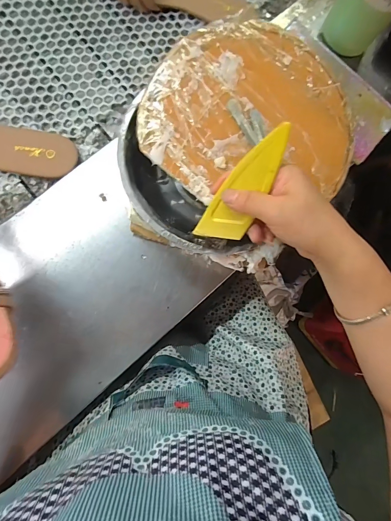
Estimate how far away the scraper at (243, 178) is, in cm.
29.9
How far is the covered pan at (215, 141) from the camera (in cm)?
38.0
